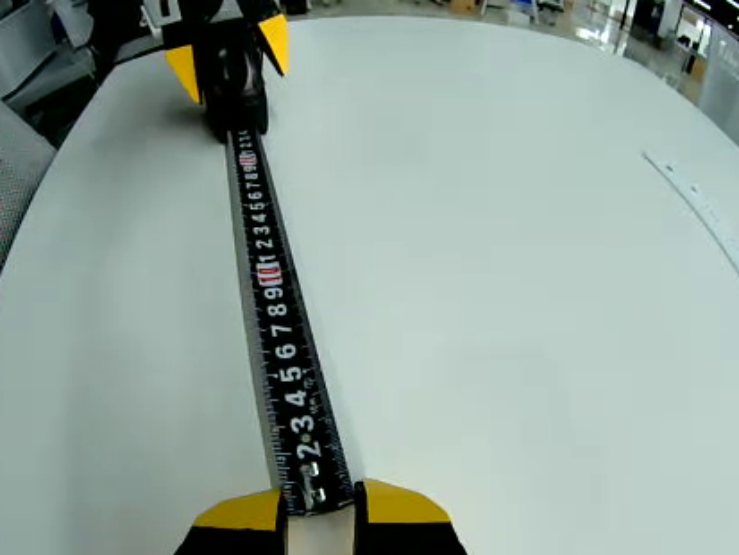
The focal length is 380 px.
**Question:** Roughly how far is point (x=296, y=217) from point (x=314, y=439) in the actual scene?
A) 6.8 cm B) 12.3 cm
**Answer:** B

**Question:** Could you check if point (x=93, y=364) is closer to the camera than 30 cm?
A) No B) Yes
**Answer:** B

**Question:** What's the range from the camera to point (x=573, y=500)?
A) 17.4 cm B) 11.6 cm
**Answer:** B

